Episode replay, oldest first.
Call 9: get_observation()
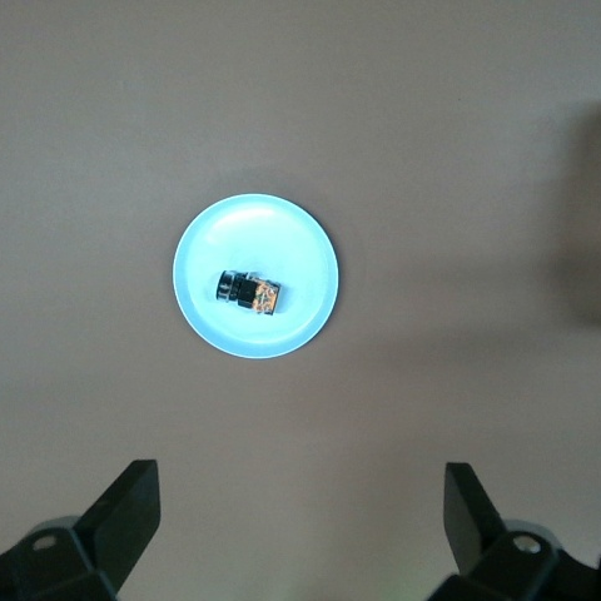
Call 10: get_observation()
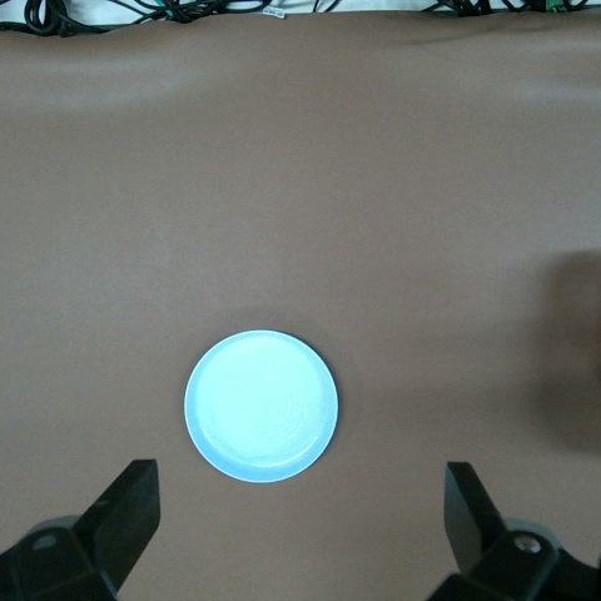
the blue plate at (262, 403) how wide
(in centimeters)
18.8 centimeters

